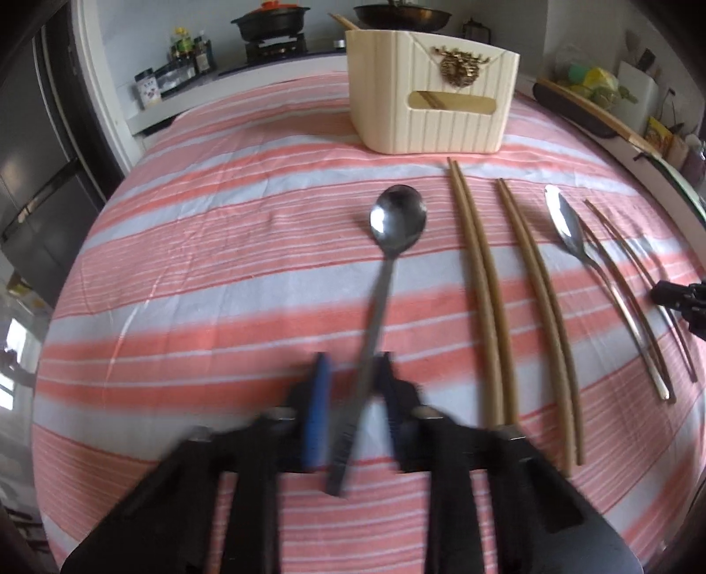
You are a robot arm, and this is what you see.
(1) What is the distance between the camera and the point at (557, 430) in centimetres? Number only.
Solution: 9.4
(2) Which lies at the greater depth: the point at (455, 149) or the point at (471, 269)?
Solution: point at (455, 149)
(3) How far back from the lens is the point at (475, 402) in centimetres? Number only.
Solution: 11.1
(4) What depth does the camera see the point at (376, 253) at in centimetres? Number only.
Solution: 16.3
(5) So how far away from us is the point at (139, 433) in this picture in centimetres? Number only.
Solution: 10.1
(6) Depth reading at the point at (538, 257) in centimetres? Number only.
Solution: 15.1
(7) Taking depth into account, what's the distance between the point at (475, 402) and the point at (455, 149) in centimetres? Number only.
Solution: 23.6
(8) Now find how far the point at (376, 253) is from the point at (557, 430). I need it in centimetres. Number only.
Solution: 14.6
